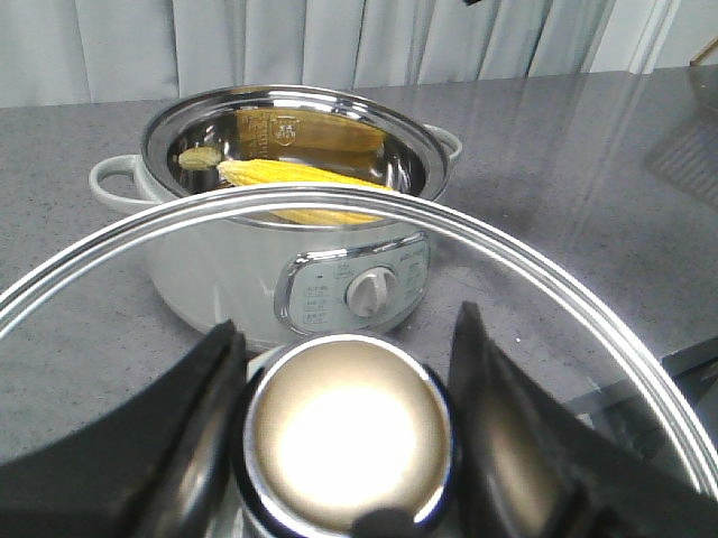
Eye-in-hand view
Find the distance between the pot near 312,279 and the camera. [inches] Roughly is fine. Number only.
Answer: 14
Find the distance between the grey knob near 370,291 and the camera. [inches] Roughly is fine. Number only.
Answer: 15
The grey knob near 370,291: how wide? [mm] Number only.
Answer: 38
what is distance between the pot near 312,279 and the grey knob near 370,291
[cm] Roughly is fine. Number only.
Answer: 4
